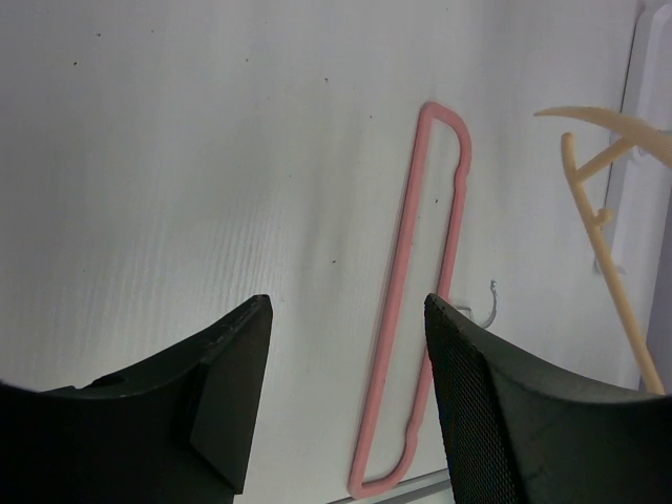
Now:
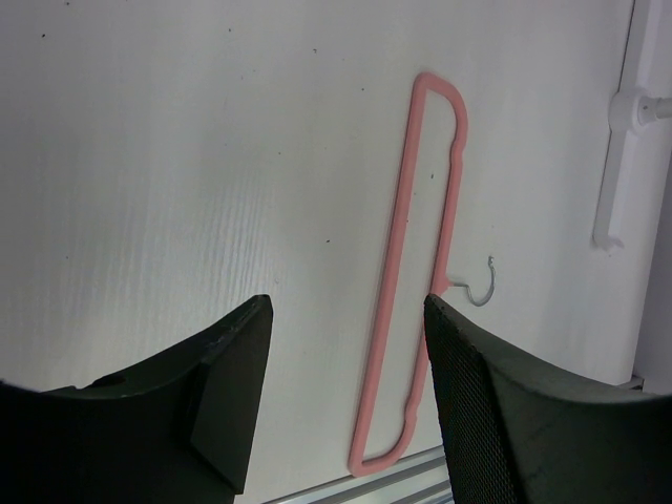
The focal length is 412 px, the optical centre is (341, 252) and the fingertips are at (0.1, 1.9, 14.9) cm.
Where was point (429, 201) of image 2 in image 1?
[434, 224]
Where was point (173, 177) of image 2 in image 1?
[187, 195]
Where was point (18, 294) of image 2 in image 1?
[35, 304]
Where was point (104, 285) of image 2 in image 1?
[117, 298]
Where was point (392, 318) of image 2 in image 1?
[394, 339]
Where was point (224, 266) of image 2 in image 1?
[233, 283]
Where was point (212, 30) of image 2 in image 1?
[231, 60]
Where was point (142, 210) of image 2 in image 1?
[156, 226]
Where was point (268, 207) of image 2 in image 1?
[277, 227]
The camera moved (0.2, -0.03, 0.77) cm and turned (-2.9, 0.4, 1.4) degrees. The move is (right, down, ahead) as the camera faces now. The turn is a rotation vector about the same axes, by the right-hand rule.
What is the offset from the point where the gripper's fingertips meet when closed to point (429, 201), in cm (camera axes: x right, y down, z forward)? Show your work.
Match in image 1: (434, 224)
Lens distortion: small
With the camera's turn undone = (434, 224) rotated by (2.9, -0.4, -1.4) degrees = (430, 201)
Parallax in x = 430 − 429 = 1 px, too small to triangulate
Depth ≈ 35.7 cm
Right of the camera = (x − centre x) × depth ÷ focal length = (429 − 341) × 35.7 ÷ 412 = 7.6 cm
Down from the camera = (y − centre y) × depth ÷ focal length = (201 − 252) × 35.7 ÷ 412 = -4.4 cm
From the fingertips = (right, down, depth) − fingertips = (7.6, -4.4, 35.7) − (0.1, 1.9, 14.9) = (7.5, -6.3, 20.8) cm
Between the fingers? no
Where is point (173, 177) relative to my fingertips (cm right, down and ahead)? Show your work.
Match in image 1: (187, 195)
Lens distortion: small
With the camera's turn undone = (187, 195) rotated by (2.9, -0.4, -1.4) degrees = (181, 177)
Parallax in x = 181 − 173 = 8 px, too small to triangulate
Depth ≈ 23.5 cm
Right of the camera = (x − centre x) × depth ÷ focal length = (173 − 341) × 23.5 ÷ 412 = -9.6 cm
Down from the camera = (y − centre y) × depth ÷ focal length = (177 − 252) × 23.5 ÷ 412 = -4.3 cm
From the fingertips = (right, down, depth) − fingertips = (-9.6, -4.3, 23.5) − (0.1, 1.9, 14.9) = (-9.7, -6.2, 8.6) cm
Between the fingers? no
